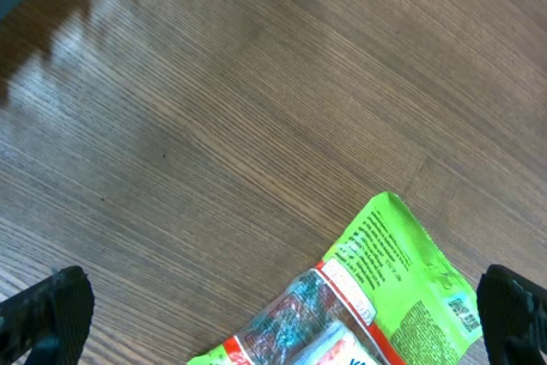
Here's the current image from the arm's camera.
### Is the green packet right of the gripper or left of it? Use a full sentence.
To bring the tool in line with the green packet, nudge it right.

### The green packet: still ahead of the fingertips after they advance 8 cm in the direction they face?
Yes

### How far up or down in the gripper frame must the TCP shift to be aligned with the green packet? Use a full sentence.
In the end effector's frame, the green packet's up/down displacement from the approach line is 16.3 cm down.

